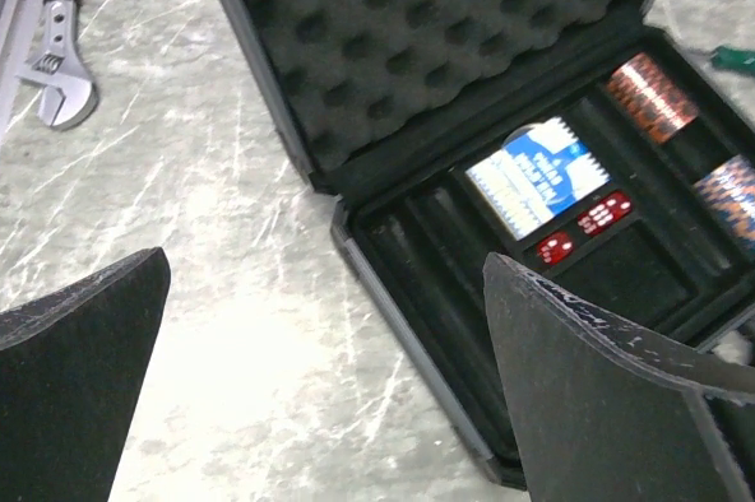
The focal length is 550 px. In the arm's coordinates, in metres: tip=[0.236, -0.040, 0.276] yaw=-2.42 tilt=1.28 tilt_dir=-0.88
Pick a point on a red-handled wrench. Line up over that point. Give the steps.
Red-handled wrench: at (52, 68)
Where the gripper would land: (309, 362)
Error right in the picture ≈ -0.222 m
Error up in the picture ≈ 0.233 m
Picture right, in the arm's axes = (cos(yaw), sin(yaw)) = (cos(-2.42), sin(-2.42)) = (-0.751, -0.661)
Picture up, in the arm's axes = (-sin(yaw), cos(yaw)) = (0.661, -0.751)
Move = error right * picture right + error up * picture up = -0.222 * (-0.751, -0.661) + 0.233 * (0.661, -0.751) = (0.321, -0.028) m
Goal = tip + move = (0.236, -0.040) + (0.321, -0.028) = (0.557, -0.068) m
Distance to move = sqrt(0.321^2 + (-0.028)^2) = 0.322 m
Lined up to begin with (within 0.02 m)? 0.322 >= 0.02, so no
